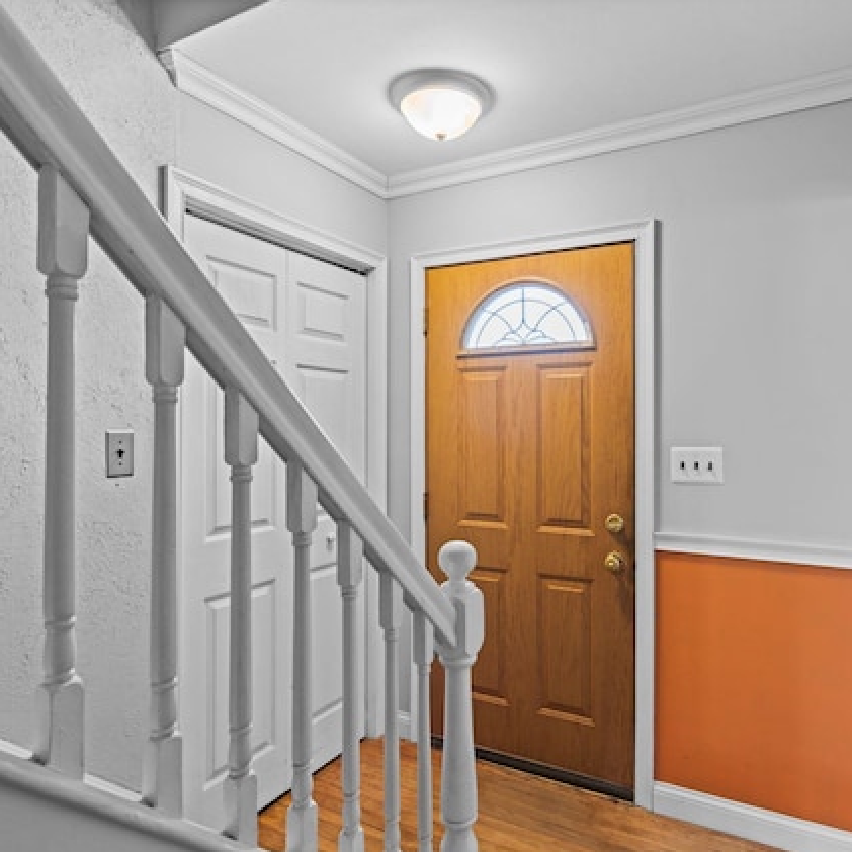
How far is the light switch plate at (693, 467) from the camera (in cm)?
224.0
